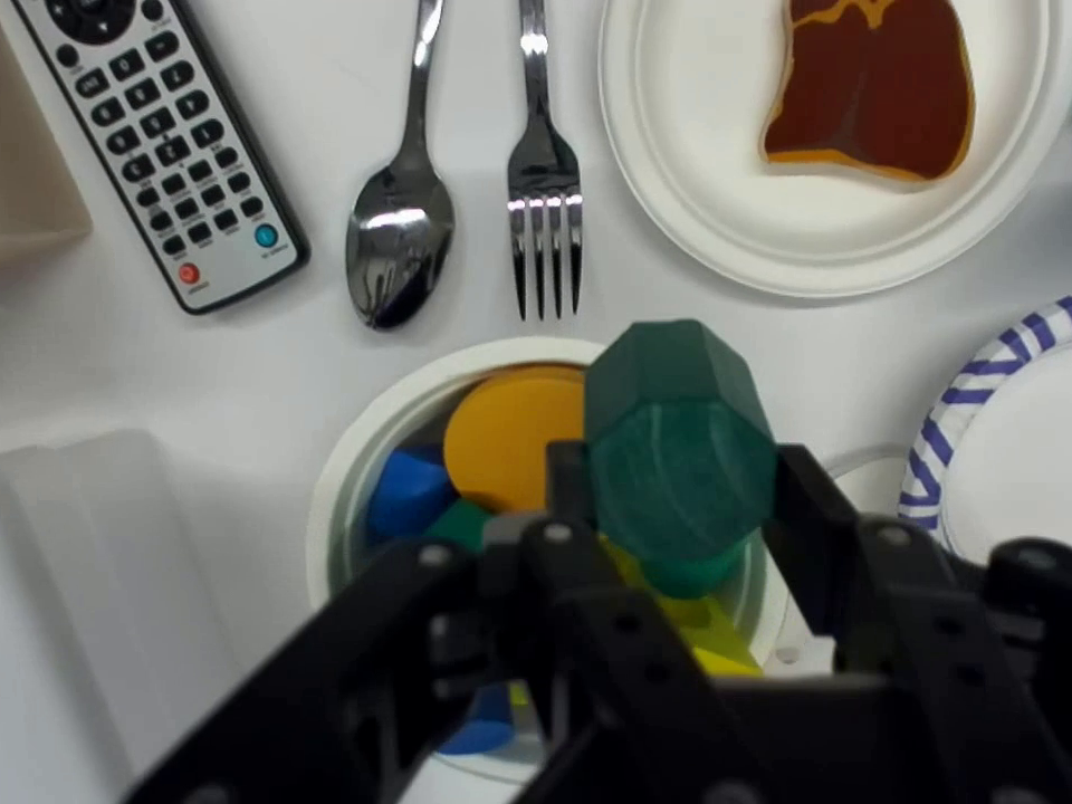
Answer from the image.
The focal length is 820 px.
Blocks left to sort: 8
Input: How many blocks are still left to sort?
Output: 8 blocks
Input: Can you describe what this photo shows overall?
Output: A black gripper holds a green block above a white bowl of colourful blocks on a white surface. Around it are a remote control, a spoon, a fork, a white plate with a brown item shaped like a piece of meat, and part of a plate with a purple striped rim.
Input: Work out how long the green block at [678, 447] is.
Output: 5.2cm.
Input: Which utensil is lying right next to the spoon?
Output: The fork is lying next to the spoon.
